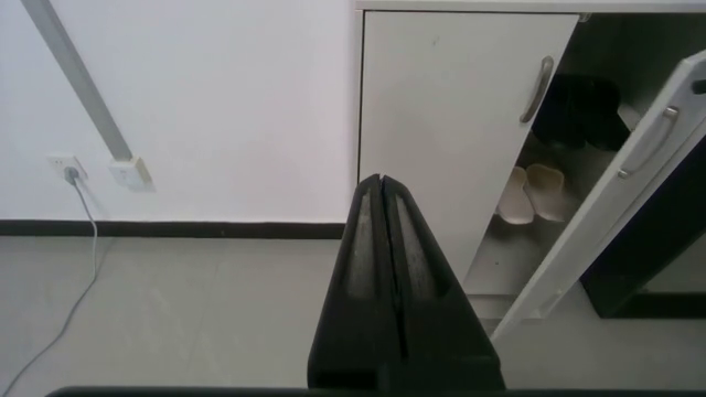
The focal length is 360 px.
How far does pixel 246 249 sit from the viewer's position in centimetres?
106.3

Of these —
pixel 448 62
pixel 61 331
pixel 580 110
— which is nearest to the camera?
pixel 448 62

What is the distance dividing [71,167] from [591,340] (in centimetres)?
138.7

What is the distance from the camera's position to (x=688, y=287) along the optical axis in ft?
2.798

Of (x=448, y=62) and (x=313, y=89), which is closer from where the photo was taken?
(x=448, y=62)

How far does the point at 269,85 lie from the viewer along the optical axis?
757mm

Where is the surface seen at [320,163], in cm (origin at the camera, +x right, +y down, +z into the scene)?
(-7.7, -9.6, 90.6)

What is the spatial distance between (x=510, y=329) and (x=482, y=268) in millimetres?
165

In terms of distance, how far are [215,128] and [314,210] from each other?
13.45 inches

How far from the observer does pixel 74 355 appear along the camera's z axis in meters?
0.872

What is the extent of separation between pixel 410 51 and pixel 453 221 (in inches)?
12.99

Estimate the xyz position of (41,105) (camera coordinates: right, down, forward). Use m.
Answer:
(-0.681, -0.213, 0.795)

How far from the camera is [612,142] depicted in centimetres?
54.6

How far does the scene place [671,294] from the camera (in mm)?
879

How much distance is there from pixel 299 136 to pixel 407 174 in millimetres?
373

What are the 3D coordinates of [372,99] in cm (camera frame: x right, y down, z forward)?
(2.6, -12.9, 45.7)

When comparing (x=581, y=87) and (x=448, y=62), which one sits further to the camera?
(x=581, y=87)

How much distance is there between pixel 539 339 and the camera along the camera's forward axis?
91.0 cm

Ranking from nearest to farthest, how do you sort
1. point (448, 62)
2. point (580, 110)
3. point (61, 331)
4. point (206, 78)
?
1. point (448, 62)
2. point (580, 110)
3. point (206, 78)
4. point (61, 331)

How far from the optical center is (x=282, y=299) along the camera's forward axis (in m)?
0.967

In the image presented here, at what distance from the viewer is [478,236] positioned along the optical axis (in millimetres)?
679

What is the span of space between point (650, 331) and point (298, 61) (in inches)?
42.81

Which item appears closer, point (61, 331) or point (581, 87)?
point (581, 87)
